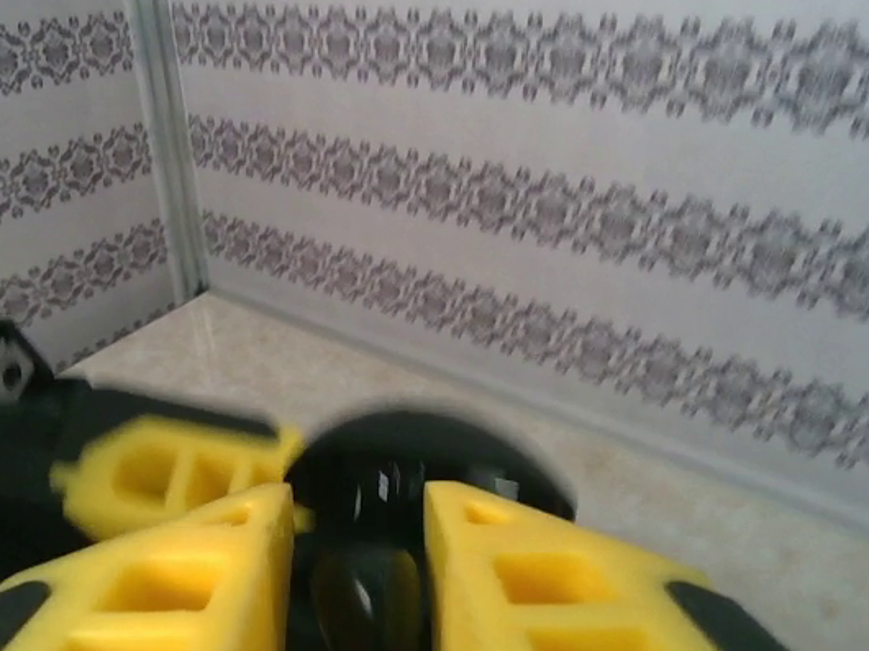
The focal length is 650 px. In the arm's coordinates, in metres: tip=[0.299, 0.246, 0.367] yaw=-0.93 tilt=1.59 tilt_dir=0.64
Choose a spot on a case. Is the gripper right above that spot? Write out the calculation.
Case: pixel (430, 464)
Going straight down, the gripper lands at: (362, 559)
Offset right in the image ~ 0.011 m
Offset up in the image ~ 0.008 m
Image right, in the arm's axes = (cos(yaw), sin(yaw)) = (cos(-0.93), sin(-0.93)) = (0.598, -0.802)
Image up, in the arm's axes = (-sin(yaw), cos(yaw)) = (0.802, 0.598)
Move = offset right * image right + offset up * image up = 0.011 * (0.598, -0.802) + 0.008 * (0.802, 0.598) = (0.013, -0.004) m
Target = tip + move = (0.299, 0.246) + (0.013, -0.004) = (0.312, 0.242) m
Length of the move = sqrt(0.013**2 + (-0.004)**2) = 0.014 m
Lined up (within 0.02 m)? 0.014 < 0.02, so yes
